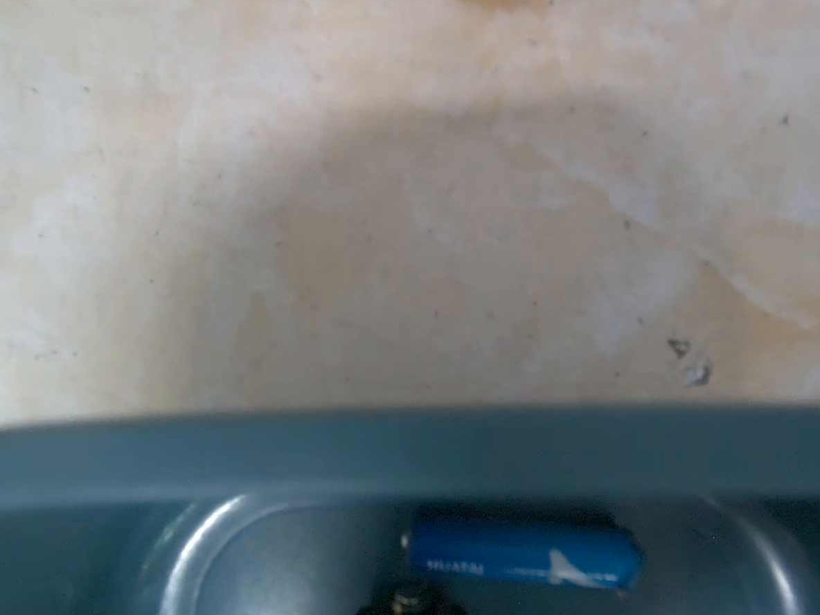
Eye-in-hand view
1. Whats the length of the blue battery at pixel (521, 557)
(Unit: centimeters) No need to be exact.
4
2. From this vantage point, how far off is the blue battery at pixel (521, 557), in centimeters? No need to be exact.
8
